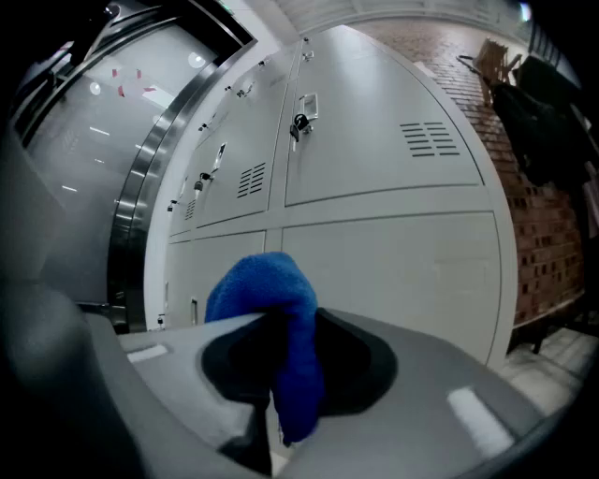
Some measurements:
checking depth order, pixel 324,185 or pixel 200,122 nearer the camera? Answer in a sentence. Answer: Looking at pixel 324,185 and pixel 200,122, the camera sits closer to pixel 324,185.
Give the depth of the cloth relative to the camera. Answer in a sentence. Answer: The cloth lies at roughly 3.4 in from the camera.
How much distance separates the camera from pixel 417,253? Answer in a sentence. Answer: From the lens, pixel 417,253 is about 4.4 in away.
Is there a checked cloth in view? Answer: nope
